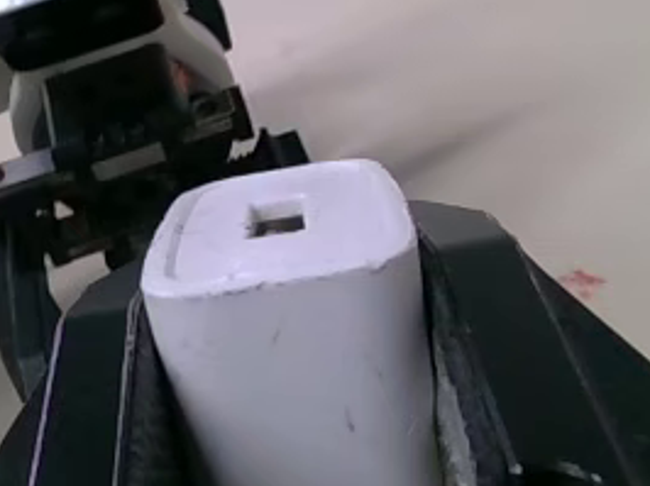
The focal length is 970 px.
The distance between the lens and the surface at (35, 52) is 22.4 centimetres.
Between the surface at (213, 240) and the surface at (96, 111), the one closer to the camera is the surface at (213, 240).
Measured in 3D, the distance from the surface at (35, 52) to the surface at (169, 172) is 4.9 centimetres.
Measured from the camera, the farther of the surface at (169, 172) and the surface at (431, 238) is the surface at (169, 172).
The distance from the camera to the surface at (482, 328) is 7.0 centimetres.
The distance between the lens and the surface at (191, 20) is 26.6 centimetres.
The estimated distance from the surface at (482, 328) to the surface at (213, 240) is 2.4 centimetres.
